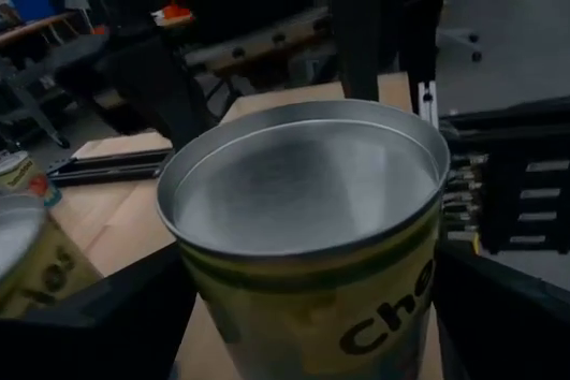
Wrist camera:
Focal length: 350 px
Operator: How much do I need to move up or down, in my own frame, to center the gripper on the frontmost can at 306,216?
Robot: That's 0.019 metres up, gripper frame.
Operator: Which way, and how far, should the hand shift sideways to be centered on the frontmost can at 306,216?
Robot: That's 0.005 metres to the left.
